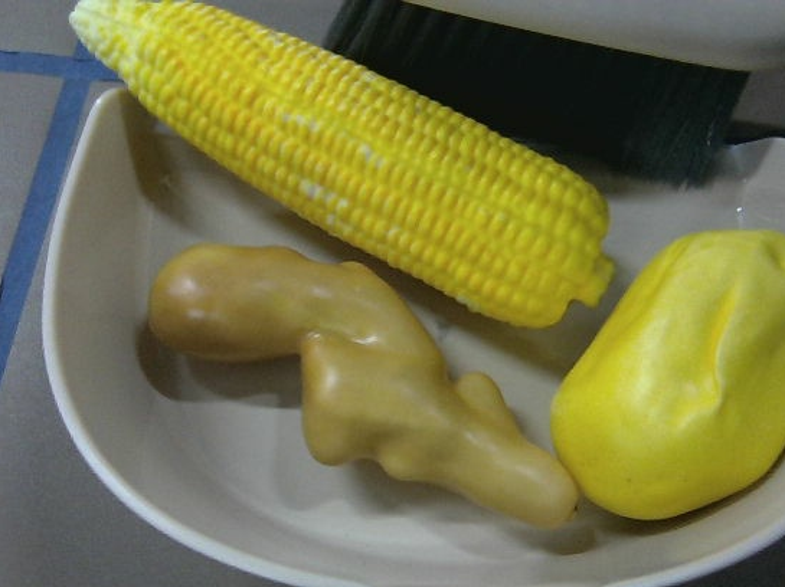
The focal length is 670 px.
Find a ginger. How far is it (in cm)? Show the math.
Pixel: (385, 403)
Edges: (190, 248), (554, 525)
Apparent span = √((554 - 190)² + (525 - 248)²) = 457 px
Real span ≈ 12.5 cm
Depth = focal length · real span / apparent span = 670 · 12.5 / 457 = 18.3 cm
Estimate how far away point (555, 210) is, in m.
0.189
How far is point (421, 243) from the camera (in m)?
0.190
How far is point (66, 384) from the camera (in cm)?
16.8
